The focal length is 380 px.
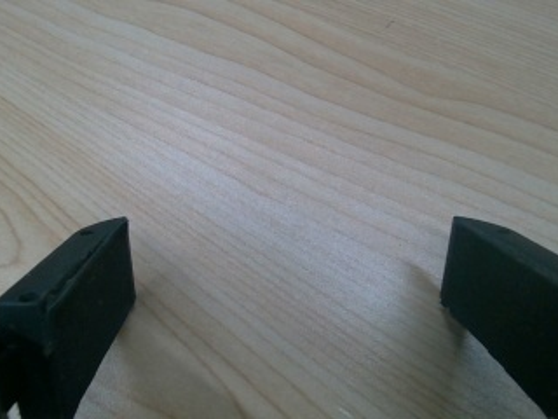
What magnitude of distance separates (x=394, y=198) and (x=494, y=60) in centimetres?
7.8

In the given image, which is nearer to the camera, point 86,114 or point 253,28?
point 86,114

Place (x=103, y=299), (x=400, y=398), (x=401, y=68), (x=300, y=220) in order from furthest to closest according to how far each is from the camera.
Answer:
(x=401, y=68) → (x=300, y=220) → (x=400, y=398) → (x=103, y=299)

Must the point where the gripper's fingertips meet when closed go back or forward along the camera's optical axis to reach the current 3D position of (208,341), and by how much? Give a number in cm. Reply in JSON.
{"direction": "back", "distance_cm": 1.8}

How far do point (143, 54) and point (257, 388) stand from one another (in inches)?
4.88

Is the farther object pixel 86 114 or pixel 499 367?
pixel 86 114

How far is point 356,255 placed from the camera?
10.8 centimetres

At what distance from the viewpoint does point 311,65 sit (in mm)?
144

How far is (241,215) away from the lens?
4.41 inches

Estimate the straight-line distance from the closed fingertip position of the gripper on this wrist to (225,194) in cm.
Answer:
2.0

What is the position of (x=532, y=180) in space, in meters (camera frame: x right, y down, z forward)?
(0.079, -0.009, 0.124)

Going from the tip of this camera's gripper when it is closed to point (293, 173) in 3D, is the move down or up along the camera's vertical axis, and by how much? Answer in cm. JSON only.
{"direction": "up", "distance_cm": 1.8}

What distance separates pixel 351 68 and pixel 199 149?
0.216ft

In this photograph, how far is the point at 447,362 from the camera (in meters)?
0.096

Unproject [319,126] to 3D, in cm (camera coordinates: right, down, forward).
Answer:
(1.4, -2.8, 13.0)

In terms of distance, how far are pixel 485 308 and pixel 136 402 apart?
0.079 meters

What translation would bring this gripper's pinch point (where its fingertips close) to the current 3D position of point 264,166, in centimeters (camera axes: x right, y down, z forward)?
(-0.5, -2.0, 0.8)

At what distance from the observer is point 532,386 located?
6.4 cm

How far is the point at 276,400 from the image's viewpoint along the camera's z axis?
0.090 m

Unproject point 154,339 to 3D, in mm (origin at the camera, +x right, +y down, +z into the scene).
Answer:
(-32, 33, 94)

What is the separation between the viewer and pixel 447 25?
15.9 cm

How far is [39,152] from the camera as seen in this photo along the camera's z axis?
0.118m

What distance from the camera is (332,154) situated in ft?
0.408

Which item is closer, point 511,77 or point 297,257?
point 297,257

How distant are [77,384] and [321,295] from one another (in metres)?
0.061

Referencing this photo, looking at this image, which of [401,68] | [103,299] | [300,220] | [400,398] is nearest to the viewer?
[103,299]

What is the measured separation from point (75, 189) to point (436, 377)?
11.3cm
